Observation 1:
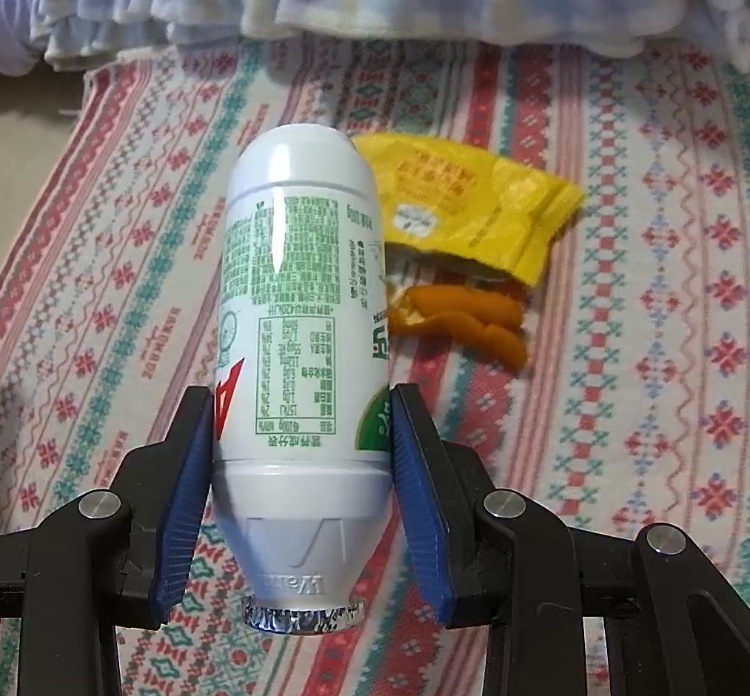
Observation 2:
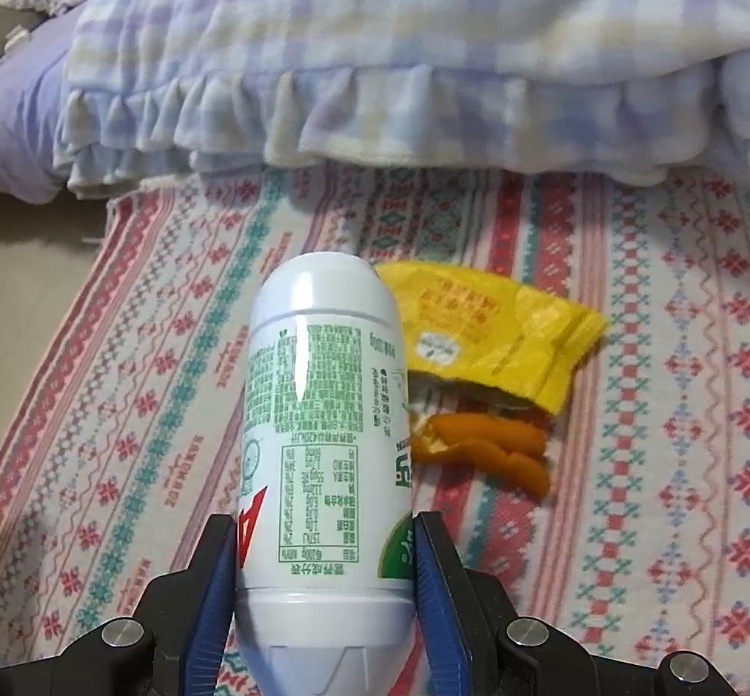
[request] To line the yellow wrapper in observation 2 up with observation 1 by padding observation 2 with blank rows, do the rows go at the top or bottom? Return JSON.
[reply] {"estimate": "bottom"}
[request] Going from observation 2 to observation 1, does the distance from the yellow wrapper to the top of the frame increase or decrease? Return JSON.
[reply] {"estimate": "decrease"}
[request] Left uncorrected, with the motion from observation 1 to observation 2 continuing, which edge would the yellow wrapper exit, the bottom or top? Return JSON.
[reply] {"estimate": "bottom"}
